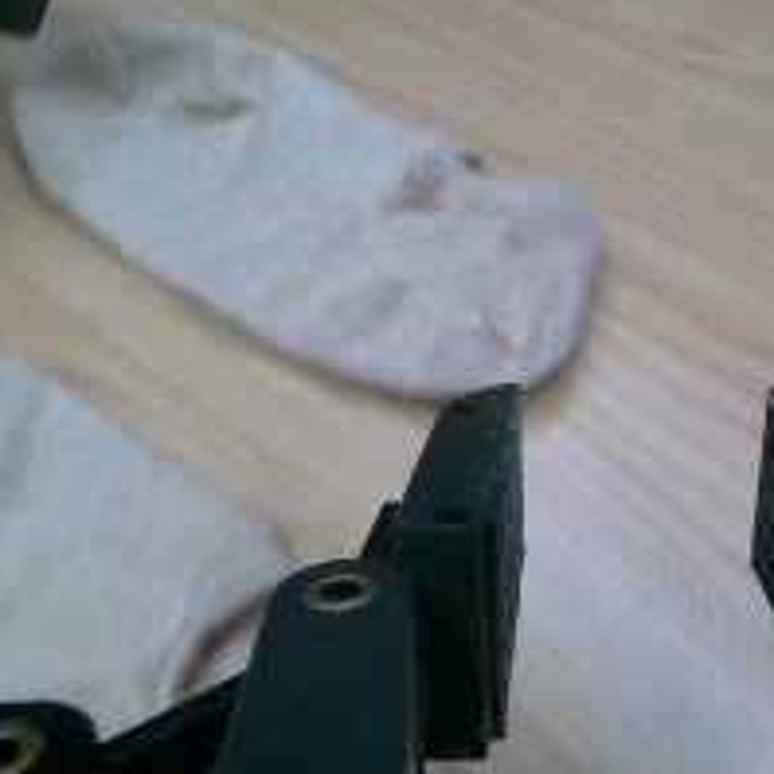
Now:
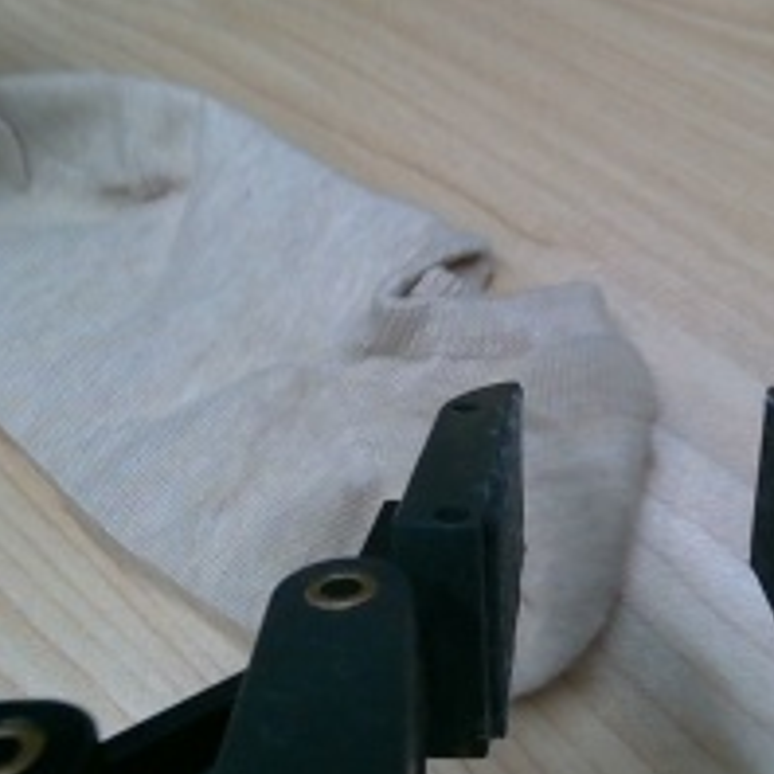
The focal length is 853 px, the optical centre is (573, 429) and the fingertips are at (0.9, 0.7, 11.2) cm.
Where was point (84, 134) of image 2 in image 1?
[176, 68]
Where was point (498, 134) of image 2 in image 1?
[486, 96]
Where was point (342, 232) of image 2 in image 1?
[376, 139]
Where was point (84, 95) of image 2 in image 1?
[181, 38]
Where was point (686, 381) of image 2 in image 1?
[624, 246]
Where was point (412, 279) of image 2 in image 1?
[434, 161]
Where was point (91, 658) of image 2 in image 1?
[198, 385]
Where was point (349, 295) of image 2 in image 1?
[384, 175]
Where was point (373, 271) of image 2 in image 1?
[400, 163]
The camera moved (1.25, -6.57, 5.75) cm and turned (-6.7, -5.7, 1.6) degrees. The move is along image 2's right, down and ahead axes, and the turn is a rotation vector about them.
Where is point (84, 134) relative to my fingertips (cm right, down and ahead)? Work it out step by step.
Same point in image 1: (176, 68)
Lens distortion: small
With the camera's turn undone = (176, 68) rotated by (6.7, 5.7, -1.6) degrees = (245, -27)
Parallax in x = 245 - 84 = 161 px
Pixels from centre = 245 - 573 = -328 px
Depth = (focal length · move right - pixels from centre · move ahead) / parallax = (853 · 1.25 - (-328) · 5.75) / 161 = (1066.25 - (-1886)) / 161 = 2952.25 / 161 = 18.3 cm
Right of the camera ≈ -10.6 cm
Down from the camera ≈ -6.4 cm
From the fingertips = (right, down, depth) - fingertips = (-10.6, -6.4, 18.3) - (0.9, 0.7, 11.2) = (-11.5, -7.1, 7.1) cm
Between the fingers? no
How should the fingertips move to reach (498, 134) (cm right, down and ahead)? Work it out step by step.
Same point in image 1: (486, 96)
Lens distortion: small
With the camera's turn undone = (486, 96) rotated by (6.7, 5.7, -1.6) degrees = (558, -21)
Parallax in y = -21 - 134 = -155 px
Pixels from centre = -21 - 429 = -450 px
Depth = (focal length · move down - pixels from centre · move ahead) / parallax = (853 · (-6.57) - (-450) · 5.75) / (-155) = (-5604.21 - (-2587.5)) / (-155) = -3016.71 / (-155) = 19.5 cm
Right of the camera = (x - centre x) · depth / focal length = (498 - 573) · 19.5 / 853 = -1.7 cm
Down from the camera = (y - centre y) · depth / focal length = (134 - 429) · 19.5 / 853 = -6.7 cm
From the fingertips = (right, down, depth) - fingertips = (-1.7, -6.7, 19.5) - (0.9, 0.7, 11.2) = (-2.6, -7.4, 8.3) cm
Between the fingers? no
